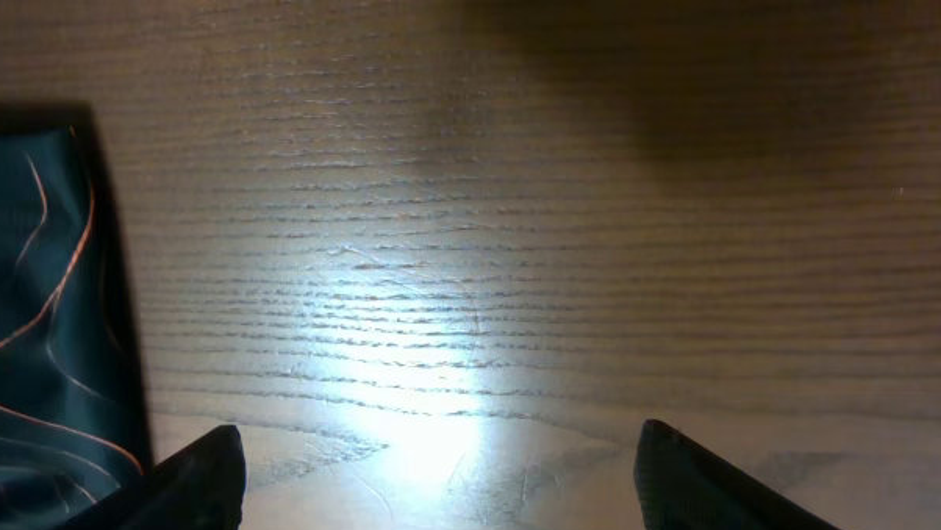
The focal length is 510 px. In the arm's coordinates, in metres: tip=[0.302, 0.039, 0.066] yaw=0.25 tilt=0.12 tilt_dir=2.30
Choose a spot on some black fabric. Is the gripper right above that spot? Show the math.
Black fabric: at (42, 413)
Going straight down, the gripper lands at: (450, 308)
Gap right in the picture ≈ -0.152 m
Gap up in the picture ≈ -0.044 m
Picture right, in the arm's axes = (cos(yaw), sin(yaw)) = (cos(0.25), sin(0.25)) = (0.969, 0.247)
Picture up, in the arm's axes = (-sin(yaw), cos(yaw)) = (-0.247, 0.969)
Move = gap right × picture right + gap up × picture up = -0.152 × (0.969, 0.247) + (-0.044) × (-0.247, 0.969) = (-0.136, -0.080) m
New position = tip + move = (0.302, 0.039) + (-0.136, -0.080) = (0.166, -0.041) m
Length of the move = √((-0.136)² + (-0.080)²) = 0.158 m
Lined up (within 0.02 m)? 0.158 ≥ 0.02, so no
